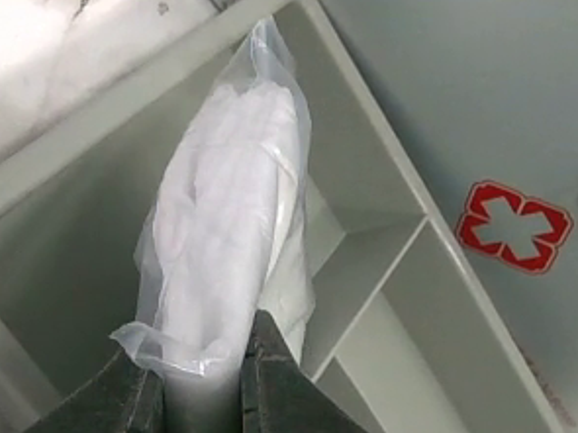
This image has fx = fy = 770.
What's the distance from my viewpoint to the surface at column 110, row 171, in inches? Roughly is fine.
8 inches.
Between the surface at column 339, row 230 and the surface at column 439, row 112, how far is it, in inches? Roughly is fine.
2 inches.
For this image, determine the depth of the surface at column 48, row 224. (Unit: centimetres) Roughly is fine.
19 centimetres.
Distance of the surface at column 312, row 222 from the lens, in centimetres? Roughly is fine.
26 centimetres.
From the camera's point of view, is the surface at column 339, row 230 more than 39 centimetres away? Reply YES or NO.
NO.
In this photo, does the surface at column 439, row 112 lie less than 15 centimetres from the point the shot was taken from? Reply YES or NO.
NO.
